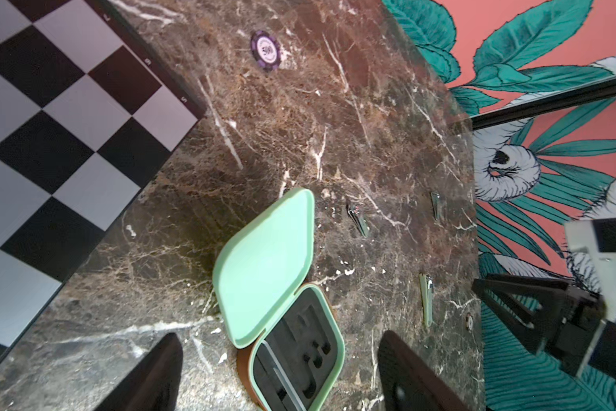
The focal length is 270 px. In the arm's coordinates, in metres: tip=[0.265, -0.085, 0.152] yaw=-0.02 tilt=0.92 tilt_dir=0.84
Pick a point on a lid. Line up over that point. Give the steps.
Lid: at (262, 266)
Where the gripper would land: (157, 294)
Offset right in the image ~ 0.058 m
Offset up in the image ~ 0.018 m
Image right, in the arm's axes = (cos(yaw), sin(yaw)) = (cos(-0.02), sin(-0.02)) = (1.000, -0.020)
Image up, in the arm's axes = (-sin(yaw), cos(yaw)) = (0.020, 1.000)
Move = offset right * image right + offset up * image up = 0.058 * (1.000, -0.020) + 0.018 * (0.020, 1.000) = (0.058, 0.017) m
Target = tip + move = (0.265, -0.085) + (0.058, 0.017) = (0.323, -0.068) m
Distance to move = sqrt(0.058**2 + 0.017**2) = 0.060 m
Lined up before the move (within 0.02 m)? 0.060 >= 0.02, so no
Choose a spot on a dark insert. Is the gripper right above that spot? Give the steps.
Dark insert: at (302, 337)
Where the gripper would land: (157, 294)
Offset right in the image ~ 0.138 m
Offset up in the image ~ -0.053 m
Image right, in the arm's axes = (cos(yaw), sin(yaw)) = (cos(-0.02), sin(-0.02)) = (1.000, -0.020)
Image up, in the arm's axes = (-sin(yaw), cos(yaw)) = (0.020, 1.000)
Move = offset right * image right + offset up * image up = 0.138 * (1.000, -0.020) + (-0.053) * (0.020, 1.000) = (0.137, -0.056) m
Target = tip + move = (0.265, -0.085) + (0.137, -0.056) = (0.402, -0.141) m
Distance to move = sqrt(0.137**2 + (-0.056)**2) = 0.148 m
Lined up (within 0.02 m)? 0.148 >= 0.02, so no
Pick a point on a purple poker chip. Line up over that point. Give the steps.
Purple poker chip: at (265, 47)
Where the gripper would land: (157, 294)
Offset right in the image ~ 0.091 m
Offset up in the image ~ 0.231 m
Image right, in the arm's axes = (cos(yaw), sin(yaw)) = (cos(-0.02), sin(-0.02)) = (1.000, -0.020)
Image up, in the arm's axes = (-sin(yaw), cos(yaw)) = (0.020, 1.000)
Move = offset right * image right + offset up * image up = 0.091 * (1.000, -0.020) + 0.231 * (0.020, 1.000) = (0.096, 0.229) m
Target = tip + move = (0.265, -0.085) + (0.096, 0.229) = (0.361, 0.144) m
Distance to move = sqrt(0.096**2 + 0.229**2) = 0.248 m
Lined up before the move (within 0.02 m)? 0.248 >= 0.02, so no
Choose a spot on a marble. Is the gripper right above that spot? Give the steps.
Marble: at (349, 125)
Where the gripper would land: (157, 294)
Offset right in the image ~ 0.246 m
Offset up in the image ~ 0.190 m
Image right, in the arm's axes = (cos(yaw), sin(yaw)) = (cos(-0.02), sin(-0.02)) = (1.000, -0.020)
Image up, in the arm's axes = (-sin(yaw), cos(yaw)) = (0.020, 1.000)
Move = offset right * image right + offset up * image up = 0.246 * (1.000, -0.020) + 0.190 * (0.020, 1.000) = (0.250, 0.185) m
Target = tip + move = (0.265, -0.085) + (0.250, 0.185) = (0.515, 0.100) m
Distance to move = sqrt(0.250**2 + 0.185**2) = 0.311 m
Lined up (within 0.02 m)? 0.311 >= 0.02, so no
